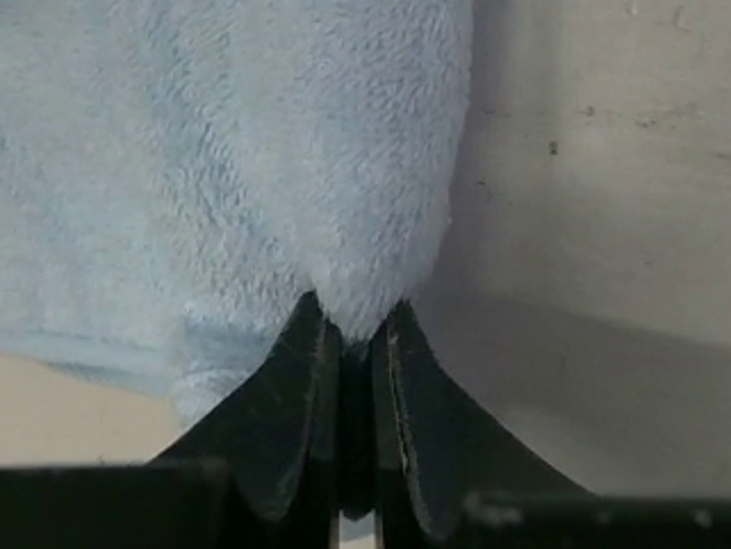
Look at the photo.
Q: How far off is the surface at [527, 413] from whoever took this picture?
A: The z-distance from the camera to the surface at [527, 413] is 0.155 meters.
Q: How far off is the surface at [518, 320] from whoever took this picture?
A: The z-distance from the camera to the surface at [518, 320] is 0.150 meters.
Q: How far off is the surface at [128, 64] from whoever took this picture?
A: The z-distance from the camera to the surface at [128, 64] is 0.150 meters.
Q: How far off is the surface at [128, 35] from whoever took this picture?
A: The z-distance from the camera to the surface at [128, 35] is 0.148 meters.
Q: How far off is the surface at [397, 269] from whoever took this picture?
A: The z-distance from the camera to the surface at [397, 269] is 0.130 meters.
Q: How far off is the surface at [518, 71] from whoever took this picture?
A: The z-distance from the camera to the surface at [518, 71] is 0.136 meters.
Q: Where along the depth axis is the surface at [206, 128], counting from the camera?
A: The surface at [206, 128] has a depth from the camera of 0.143 meters.
